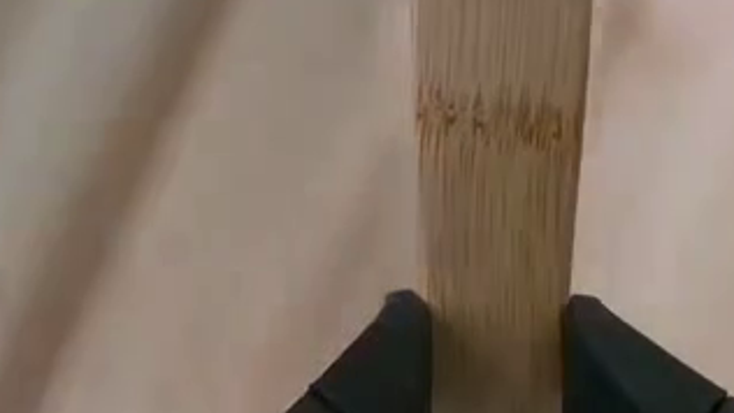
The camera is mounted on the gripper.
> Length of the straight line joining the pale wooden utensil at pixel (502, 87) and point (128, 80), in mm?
133 millimetres
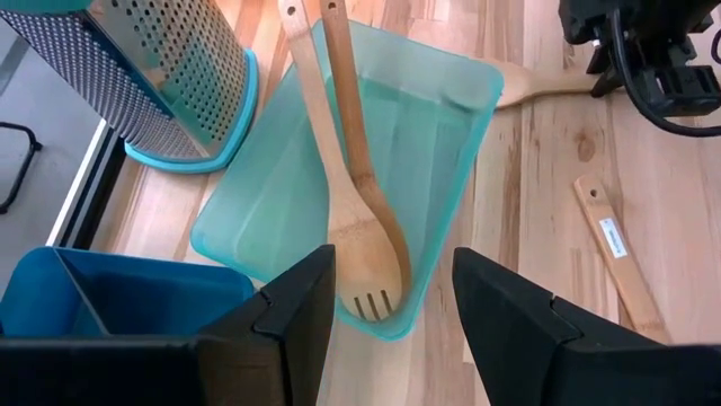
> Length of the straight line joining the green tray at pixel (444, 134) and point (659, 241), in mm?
226 millimetres
